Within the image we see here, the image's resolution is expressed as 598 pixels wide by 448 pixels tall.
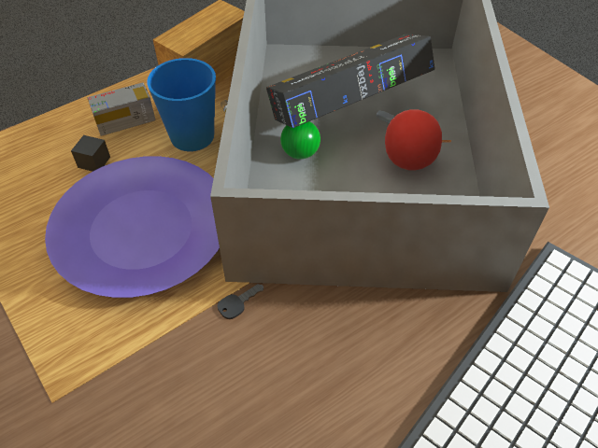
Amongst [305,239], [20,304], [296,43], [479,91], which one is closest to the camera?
[305,239]

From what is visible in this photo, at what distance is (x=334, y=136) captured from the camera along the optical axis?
677 mm

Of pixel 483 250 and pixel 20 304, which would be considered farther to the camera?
pixel 20 304

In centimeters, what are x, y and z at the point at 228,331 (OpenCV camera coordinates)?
(-6.2, 9.5, 52.8)

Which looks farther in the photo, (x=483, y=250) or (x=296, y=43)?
(x=296, y=43)

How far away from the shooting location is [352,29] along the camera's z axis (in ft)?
2.512

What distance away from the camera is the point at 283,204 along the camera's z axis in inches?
18.49

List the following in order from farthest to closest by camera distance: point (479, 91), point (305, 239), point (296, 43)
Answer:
point (296, 43) → point (479, 91) → point (305, 239)

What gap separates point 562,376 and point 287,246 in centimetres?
24.6

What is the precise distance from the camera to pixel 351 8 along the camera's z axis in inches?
29.26

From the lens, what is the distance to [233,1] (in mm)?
2495

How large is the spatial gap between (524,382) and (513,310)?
66 millimetres

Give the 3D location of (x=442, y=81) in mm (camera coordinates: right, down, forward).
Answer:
(176, -175, 739)

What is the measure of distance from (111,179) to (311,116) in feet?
0.715

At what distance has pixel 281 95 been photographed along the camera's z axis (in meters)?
0.604

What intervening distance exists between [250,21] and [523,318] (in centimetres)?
39.1

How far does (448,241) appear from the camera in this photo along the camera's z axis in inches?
19.53

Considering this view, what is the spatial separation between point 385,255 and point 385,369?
0.315 ft

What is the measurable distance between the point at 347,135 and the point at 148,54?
1.789 m

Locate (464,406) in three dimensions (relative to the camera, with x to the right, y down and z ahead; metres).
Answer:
(0.129, 0.142, 0.467)

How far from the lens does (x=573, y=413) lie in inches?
18.24

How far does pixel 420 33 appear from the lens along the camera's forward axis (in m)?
0.765

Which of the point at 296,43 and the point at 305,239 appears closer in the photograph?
the point at 305,239
